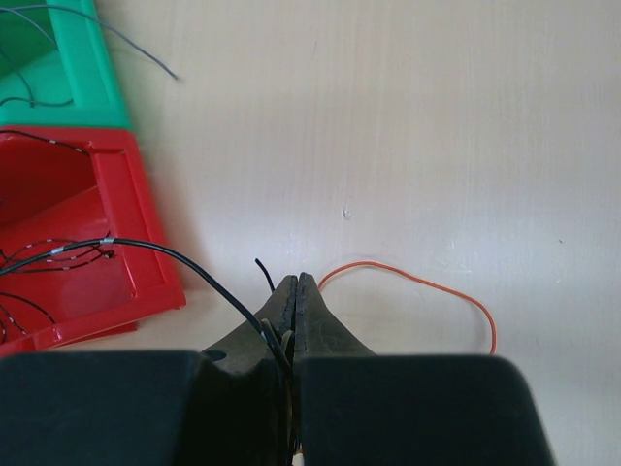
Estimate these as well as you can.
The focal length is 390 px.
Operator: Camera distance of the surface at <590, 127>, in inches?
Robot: 8.7
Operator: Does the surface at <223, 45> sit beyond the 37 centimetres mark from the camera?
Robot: No.
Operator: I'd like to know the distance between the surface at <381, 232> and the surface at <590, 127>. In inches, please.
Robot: 5.3
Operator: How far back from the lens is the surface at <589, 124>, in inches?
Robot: 8.7
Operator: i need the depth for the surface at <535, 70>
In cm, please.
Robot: 23.1
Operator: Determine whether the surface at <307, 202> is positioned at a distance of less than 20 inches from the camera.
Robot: Yes.
